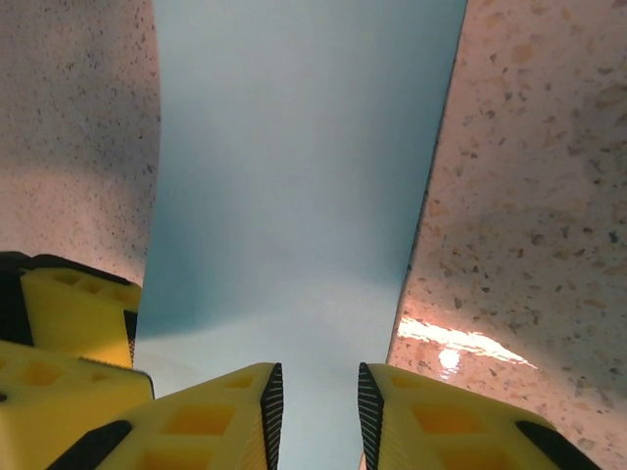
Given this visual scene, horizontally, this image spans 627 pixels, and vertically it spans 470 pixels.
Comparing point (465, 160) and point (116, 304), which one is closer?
point (465, 160)

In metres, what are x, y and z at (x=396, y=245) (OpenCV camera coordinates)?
(0.024, 0.002, 0.115)

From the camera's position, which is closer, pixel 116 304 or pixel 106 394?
pixel 106 394

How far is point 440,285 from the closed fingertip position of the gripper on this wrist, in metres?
0.043

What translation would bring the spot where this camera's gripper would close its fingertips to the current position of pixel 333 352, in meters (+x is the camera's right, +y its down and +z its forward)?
(0.005, 0.007, 0.046)

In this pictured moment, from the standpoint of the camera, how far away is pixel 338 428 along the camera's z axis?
0.479ft

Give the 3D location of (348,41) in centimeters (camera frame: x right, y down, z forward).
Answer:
(1.0, -5.7, 11.0)

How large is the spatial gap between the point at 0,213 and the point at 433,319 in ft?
1.392

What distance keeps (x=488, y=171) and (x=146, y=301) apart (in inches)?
5.03

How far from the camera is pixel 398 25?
101 millimetres

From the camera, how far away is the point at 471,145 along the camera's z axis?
96 mm

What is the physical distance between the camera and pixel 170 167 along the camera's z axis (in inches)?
6.95

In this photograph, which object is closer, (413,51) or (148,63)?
(413,51)

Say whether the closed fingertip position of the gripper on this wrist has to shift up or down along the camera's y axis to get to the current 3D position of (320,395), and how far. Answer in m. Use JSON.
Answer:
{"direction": "down", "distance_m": 0.026}

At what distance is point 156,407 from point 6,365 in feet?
0.209

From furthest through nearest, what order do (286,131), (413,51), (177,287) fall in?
(177,287) > (286,131) > (413,51)

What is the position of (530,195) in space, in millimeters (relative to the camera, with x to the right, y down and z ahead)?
(51, -10, 90)

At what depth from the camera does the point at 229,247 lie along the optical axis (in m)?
0.159

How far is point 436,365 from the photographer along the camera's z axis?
0.377 feet

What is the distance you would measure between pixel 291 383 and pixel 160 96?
138mm

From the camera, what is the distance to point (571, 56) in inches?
3.15

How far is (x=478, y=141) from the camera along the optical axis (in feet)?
0.311

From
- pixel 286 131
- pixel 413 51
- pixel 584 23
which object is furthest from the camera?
pixel 286 131

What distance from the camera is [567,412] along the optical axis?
0.095 m

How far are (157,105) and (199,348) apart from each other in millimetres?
109

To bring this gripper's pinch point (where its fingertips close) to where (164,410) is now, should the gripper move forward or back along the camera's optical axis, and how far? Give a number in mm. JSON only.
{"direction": "back", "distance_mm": 27}

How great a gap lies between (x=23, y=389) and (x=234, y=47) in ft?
0.404
